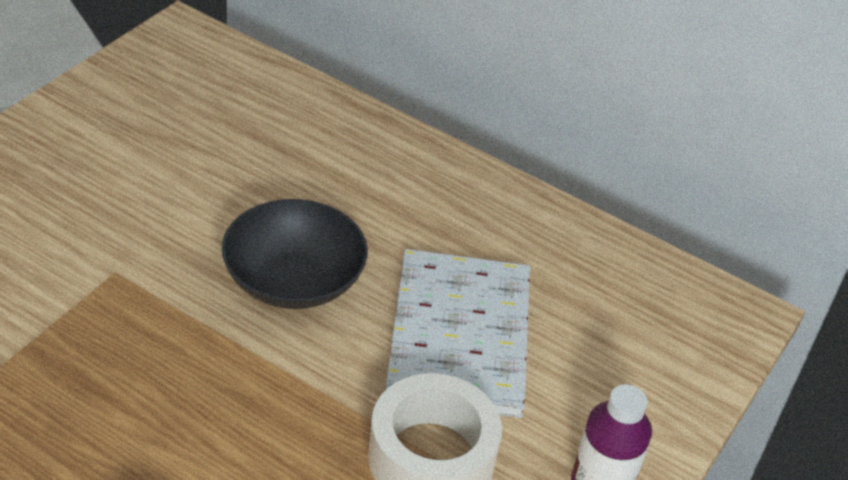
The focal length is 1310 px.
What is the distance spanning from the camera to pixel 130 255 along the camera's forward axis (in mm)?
1279

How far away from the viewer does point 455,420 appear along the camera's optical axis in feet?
3.777

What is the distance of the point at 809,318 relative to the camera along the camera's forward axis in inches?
57.46

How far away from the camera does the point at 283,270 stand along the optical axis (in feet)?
4.197

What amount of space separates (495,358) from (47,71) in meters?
1.285

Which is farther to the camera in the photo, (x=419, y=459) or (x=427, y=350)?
(x=427, y=350)

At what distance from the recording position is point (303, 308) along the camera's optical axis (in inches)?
48.16

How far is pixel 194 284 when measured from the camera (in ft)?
4.132

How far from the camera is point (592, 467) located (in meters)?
1.092

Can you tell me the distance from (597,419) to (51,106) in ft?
2.351

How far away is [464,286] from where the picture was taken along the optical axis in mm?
1275

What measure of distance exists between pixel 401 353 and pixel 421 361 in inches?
0.80

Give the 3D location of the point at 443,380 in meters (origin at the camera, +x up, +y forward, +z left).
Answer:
(-0.122, 1.138, -0.017)

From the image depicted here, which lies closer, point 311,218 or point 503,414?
point 503,414

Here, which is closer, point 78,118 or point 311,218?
point 311,218

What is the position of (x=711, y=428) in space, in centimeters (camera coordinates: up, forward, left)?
(-17.2, 119.5, -26.3)

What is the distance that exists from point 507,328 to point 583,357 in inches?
3.05
